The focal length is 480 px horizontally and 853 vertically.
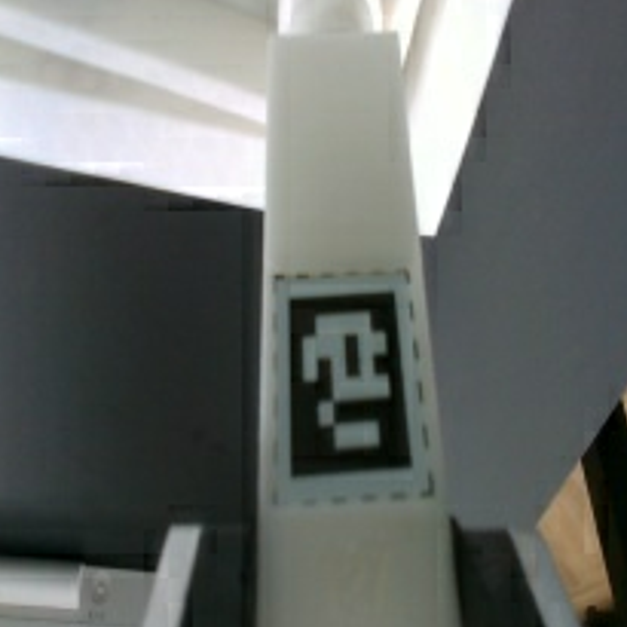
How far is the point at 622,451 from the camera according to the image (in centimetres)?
83.9

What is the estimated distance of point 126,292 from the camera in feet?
0.820

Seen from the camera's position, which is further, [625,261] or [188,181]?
[625,261]

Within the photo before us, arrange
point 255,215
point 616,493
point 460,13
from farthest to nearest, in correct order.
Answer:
point 616,493
point 255,215
point 460,13

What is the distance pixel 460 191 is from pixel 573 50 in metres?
0.055

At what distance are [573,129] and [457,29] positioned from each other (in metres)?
0.088

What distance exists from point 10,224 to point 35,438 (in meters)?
0.112

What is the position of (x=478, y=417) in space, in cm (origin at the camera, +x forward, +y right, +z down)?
(31.3, 10.7, 3.8)

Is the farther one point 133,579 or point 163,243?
point 133,579

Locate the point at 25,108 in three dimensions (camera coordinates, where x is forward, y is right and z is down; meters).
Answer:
(0.163, -0.096, -0.039)

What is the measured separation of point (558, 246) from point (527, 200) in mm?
28

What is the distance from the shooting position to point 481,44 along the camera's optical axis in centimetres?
15.7

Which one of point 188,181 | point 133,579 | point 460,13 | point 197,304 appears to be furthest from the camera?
point 133,579

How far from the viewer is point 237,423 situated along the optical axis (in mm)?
308

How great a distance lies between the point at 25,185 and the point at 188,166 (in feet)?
0.303

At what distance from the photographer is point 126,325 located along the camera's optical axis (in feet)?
0.861

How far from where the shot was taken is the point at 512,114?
0.207 m

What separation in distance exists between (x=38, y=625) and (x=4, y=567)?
1.40 inches

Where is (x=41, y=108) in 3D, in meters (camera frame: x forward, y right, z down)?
(0.163, -0.091, -0.039)

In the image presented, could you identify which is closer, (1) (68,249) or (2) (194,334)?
(1) (68,249)

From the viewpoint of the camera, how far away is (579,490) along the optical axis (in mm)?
1903

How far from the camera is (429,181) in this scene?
0.604 feet

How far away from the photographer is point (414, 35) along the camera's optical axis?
17.3 centimetres
